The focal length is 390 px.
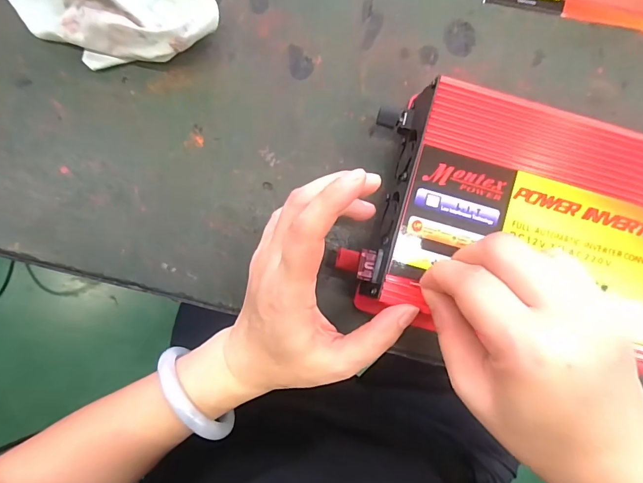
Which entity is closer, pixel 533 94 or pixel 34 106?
pixel 34 106

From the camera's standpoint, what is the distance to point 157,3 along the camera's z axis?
27.5 centimetres

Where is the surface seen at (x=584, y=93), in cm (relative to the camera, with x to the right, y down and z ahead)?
(20.3, -11.6, 32.1)

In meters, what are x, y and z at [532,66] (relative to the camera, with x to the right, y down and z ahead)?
(0.163, -0.137, 0.317)

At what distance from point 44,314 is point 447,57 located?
3.370 ft

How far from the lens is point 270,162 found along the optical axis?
0.973ft

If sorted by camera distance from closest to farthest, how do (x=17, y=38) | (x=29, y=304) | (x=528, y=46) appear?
(x=17, y=38) < (x=528, y=46) < (x=29, y=304)

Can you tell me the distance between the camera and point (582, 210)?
0.25 meters

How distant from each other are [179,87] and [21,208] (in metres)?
0.15

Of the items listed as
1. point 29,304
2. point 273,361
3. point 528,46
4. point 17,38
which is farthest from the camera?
point 29,304

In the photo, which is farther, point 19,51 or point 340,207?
point 19,51

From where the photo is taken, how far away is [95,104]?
28.3cm

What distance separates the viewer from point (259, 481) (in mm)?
260

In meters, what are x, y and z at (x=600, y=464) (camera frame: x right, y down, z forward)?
(0.117, 0.094, 0.177)

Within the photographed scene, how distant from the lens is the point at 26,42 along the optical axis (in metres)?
0.27

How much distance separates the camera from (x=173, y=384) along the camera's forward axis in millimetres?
259

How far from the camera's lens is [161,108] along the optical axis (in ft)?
0.94

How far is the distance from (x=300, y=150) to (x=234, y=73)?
7.7cm

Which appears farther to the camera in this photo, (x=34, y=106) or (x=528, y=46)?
(x=528, y=46)

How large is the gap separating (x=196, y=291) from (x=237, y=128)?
0.13 m

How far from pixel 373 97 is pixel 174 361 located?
24.9 centimetres

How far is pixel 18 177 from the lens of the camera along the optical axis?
277mm

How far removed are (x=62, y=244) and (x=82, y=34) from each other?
154 millimetres
